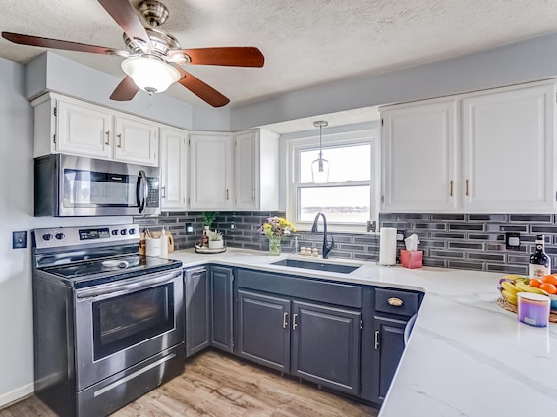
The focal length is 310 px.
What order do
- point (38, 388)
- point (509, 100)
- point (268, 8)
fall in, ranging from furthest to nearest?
1. point (38, 388)
2. point (509, 100)
3. point (268, 8)

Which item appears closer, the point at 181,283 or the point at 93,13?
the point at 93,13

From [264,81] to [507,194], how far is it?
74.5 inches

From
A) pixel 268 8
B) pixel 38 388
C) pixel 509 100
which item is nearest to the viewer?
pixel 268 8

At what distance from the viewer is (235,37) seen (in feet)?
5.94

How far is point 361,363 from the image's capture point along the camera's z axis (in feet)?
6.63

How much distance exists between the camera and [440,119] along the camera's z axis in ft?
6.79

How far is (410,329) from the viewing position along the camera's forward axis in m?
1.41

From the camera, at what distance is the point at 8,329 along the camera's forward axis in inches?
85.5

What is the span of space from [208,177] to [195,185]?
6.1 inches

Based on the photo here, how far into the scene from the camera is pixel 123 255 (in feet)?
8.81

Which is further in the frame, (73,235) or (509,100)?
(73,235)

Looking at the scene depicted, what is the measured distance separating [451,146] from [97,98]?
8.34ft

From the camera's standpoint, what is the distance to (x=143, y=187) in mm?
2581

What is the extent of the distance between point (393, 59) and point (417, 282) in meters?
1.48

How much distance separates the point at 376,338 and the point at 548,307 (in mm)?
997

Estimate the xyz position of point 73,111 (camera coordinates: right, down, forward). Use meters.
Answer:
(-1.45, -0.69, 2.22)

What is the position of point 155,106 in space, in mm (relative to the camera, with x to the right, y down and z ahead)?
(-1077, -899, 2738)

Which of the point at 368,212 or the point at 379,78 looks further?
the point at 368,212

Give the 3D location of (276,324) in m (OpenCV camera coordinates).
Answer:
(-0.01, 0.90, 2.37)

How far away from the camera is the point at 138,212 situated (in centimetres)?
257

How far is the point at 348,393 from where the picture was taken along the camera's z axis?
2076 millimetres

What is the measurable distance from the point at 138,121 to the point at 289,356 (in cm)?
228
